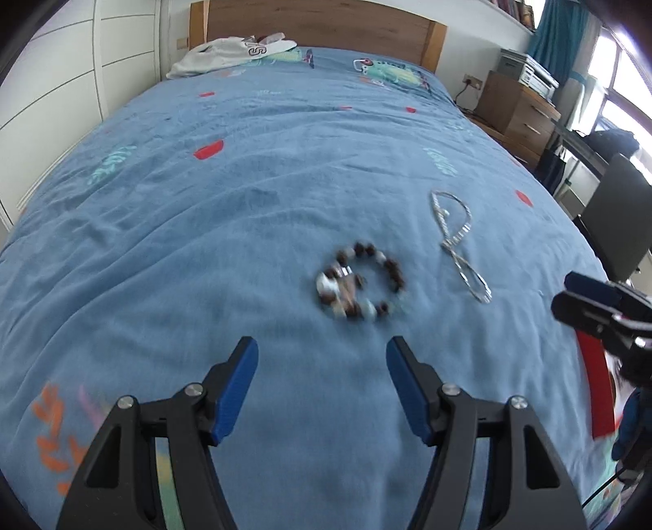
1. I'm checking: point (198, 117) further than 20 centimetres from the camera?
Yes.
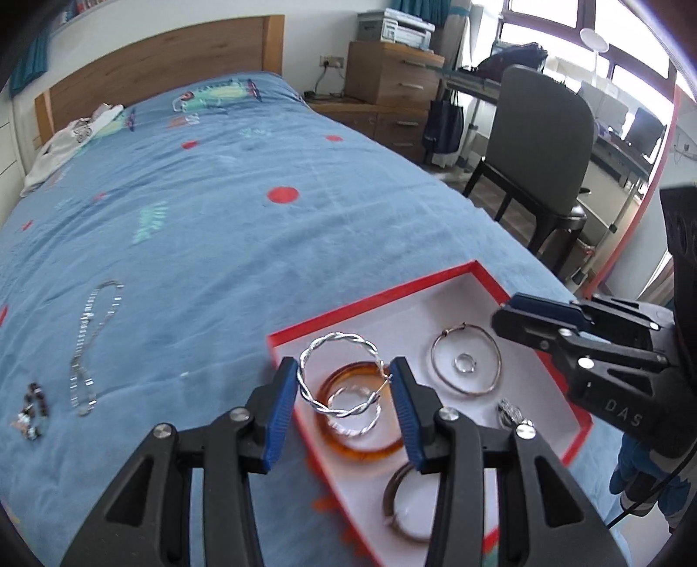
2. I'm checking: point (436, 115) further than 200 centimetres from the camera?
No.
